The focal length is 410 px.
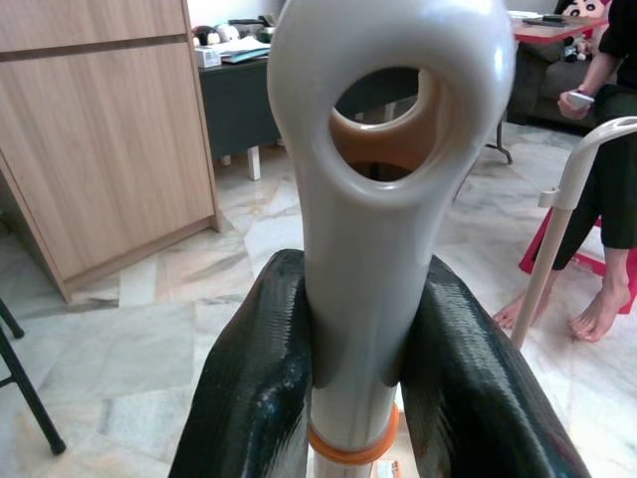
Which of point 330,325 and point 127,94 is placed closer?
point 330,325

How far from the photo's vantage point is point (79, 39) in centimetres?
99.5

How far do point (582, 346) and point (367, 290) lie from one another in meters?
1.33

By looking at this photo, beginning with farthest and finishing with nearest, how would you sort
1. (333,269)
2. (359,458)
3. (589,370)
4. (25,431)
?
(589,370), (25,431), (359,458), (333,269)

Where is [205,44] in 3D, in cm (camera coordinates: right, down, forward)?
(-50.3, -82.2, 171.9)

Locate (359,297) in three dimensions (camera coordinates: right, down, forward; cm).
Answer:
(0.6, 1.0, 6.4)

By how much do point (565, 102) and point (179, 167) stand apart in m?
1.19

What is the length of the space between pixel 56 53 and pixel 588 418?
154.7 centimetres

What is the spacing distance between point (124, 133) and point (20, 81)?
10.30 inches

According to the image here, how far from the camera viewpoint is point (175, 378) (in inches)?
39.58

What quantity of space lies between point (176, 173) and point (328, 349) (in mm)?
1362

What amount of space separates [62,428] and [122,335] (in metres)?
0.27

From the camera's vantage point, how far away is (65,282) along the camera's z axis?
3.930 feet

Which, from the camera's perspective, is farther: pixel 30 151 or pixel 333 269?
pixel 30 151

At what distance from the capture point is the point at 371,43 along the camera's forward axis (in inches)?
2.45

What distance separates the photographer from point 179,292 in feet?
4.16

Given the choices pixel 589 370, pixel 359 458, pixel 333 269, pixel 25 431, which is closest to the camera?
pixel 333 269

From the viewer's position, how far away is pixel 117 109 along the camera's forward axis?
1.12 m

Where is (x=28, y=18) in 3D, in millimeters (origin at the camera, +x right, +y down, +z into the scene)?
(-668, -494, 917)

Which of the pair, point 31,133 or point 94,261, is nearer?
point 31,133

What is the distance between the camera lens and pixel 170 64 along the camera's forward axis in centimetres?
117.5

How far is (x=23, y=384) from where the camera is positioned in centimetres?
81.7

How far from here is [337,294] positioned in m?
0.07
